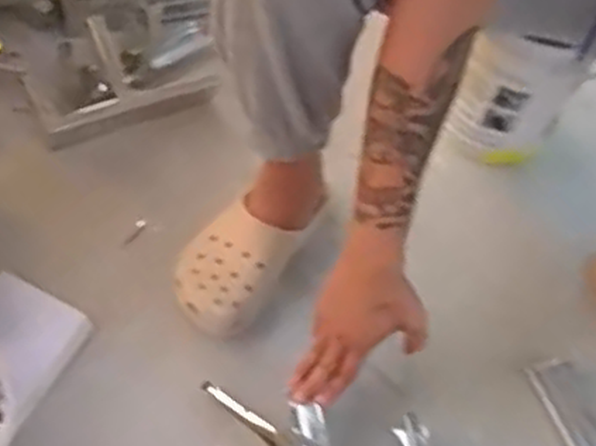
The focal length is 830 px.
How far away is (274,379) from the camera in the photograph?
2.954 ft

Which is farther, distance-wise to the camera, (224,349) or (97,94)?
(97,94)

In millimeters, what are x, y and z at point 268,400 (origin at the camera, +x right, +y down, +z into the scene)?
(-33, 192, 887)

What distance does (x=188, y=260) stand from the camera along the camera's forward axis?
93.4 centimetres

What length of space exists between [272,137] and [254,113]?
4.0 centimetres

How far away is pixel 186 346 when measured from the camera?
2.992 ft

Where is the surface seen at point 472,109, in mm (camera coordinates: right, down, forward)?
(211, -139, 1071)

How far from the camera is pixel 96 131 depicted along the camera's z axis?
1.059 metres

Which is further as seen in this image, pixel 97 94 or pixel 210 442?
pixel 97 94

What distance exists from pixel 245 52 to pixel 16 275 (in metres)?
0.368

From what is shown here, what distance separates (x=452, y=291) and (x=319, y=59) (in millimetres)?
362

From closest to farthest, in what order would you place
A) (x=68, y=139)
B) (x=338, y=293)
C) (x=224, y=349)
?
(x=338, y=293) → (x=224, y=349) → (x=68, y=139)

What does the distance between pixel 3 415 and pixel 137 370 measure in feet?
0.509

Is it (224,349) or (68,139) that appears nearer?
(224,349)

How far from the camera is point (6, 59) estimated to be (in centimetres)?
104.2

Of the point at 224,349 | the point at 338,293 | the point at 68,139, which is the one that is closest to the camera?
the point at 338,293

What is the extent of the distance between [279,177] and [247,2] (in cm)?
26.9

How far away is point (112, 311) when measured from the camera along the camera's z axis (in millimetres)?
914

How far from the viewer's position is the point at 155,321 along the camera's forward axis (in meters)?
0.922

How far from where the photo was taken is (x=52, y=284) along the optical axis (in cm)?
90.6

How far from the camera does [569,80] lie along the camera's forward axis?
1.035m

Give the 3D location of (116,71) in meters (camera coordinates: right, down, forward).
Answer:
(-0.250, -0.208, 1.127)

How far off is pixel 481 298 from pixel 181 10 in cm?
59.0
